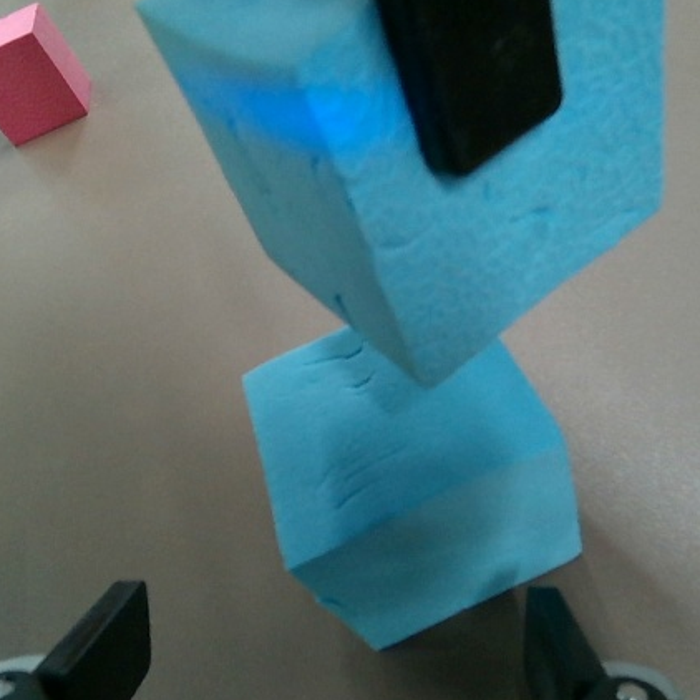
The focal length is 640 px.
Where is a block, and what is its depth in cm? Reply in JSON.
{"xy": [423, 500], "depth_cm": 13.2}
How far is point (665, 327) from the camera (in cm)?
20.9
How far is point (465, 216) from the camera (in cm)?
9.1
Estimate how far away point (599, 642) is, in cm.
15.9
